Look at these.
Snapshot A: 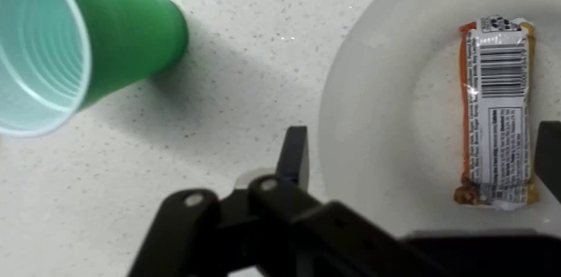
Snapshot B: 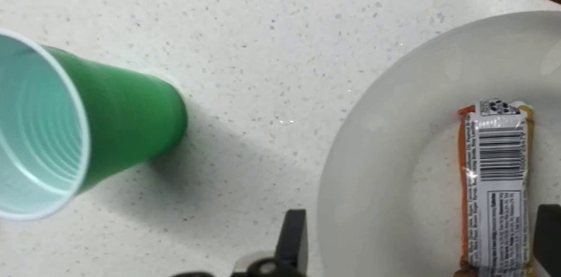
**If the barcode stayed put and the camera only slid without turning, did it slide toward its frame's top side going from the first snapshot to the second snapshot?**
Yes.

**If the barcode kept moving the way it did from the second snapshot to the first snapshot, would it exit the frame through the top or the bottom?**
The top.

